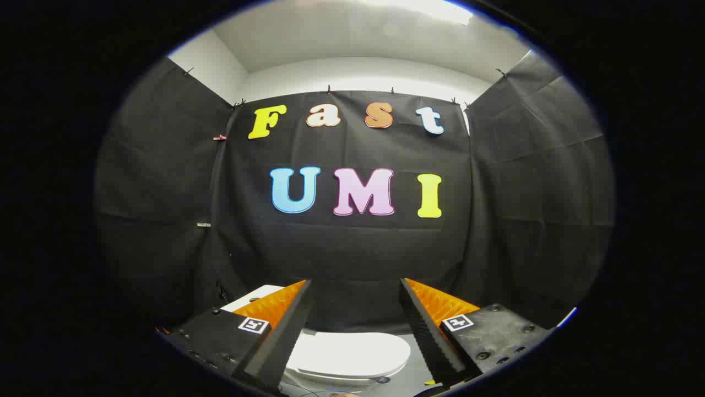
Tell me the distance between the camera and the surface at 283,255. Use centimetres. Just the number.
97.8
Work out how far the surface at 253,172 is from the camera's viewpoint. Use centimetres. Just the number.
107.9
Tell me how far into the scene the surface at 331,180 sits, measured from the camera. Use centimetres. Just the number.
110.0
depth of the surface at 457,268
Use centimetres. Just the number.
105.2
Depth estimate for the surface at 324,219, please. Use centimetres. Just the number.
103.2
Where along the depth axis is the surface at 238,266, counting from the camera, in centimetres? Just the number.
96.9
